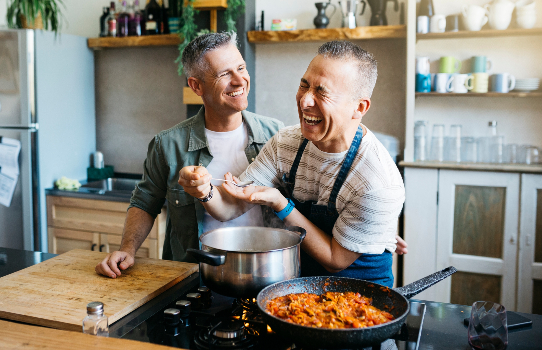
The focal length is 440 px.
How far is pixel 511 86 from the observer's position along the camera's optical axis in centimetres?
279

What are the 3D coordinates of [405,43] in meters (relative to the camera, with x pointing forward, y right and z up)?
(3.03, 0.93, 0.91)

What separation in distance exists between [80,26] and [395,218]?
11.8 ft

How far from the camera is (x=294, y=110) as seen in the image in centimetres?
341

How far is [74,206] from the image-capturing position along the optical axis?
3268 millimetres

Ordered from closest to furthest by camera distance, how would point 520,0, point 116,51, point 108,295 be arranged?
point 108,295 → point 520,0 → point 116,51

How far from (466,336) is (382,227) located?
0.36 meters

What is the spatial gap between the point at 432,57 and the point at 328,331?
2681mm

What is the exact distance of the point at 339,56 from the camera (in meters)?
1.28

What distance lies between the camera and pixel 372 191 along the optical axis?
1.27 metres

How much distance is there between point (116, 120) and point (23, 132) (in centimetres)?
83

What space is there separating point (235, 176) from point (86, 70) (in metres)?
2.73

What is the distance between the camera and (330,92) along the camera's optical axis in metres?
1.28

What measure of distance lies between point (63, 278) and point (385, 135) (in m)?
2.29

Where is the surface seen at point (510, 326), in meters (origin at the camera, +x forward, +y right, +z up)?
(1.09, 0.60, -0.38)

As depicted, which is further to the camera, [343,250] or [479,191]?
[479,191]

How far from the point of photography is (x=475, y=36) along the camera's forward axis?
286 cm

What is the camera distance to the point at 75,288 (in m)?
1.29

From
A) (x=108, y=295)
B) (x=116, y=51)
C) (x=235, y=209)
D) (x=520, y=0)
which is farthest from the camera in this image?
(x=116, y=51)

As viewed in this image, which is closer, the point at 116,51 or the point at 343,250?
the point at 343,250

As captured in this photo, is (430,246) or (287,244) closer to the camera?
(287,244)

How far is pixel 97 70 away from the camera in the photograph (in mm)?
3869

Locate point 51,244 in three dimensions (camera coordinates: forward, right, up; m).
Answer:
(3.39, -1.70, -0.54)
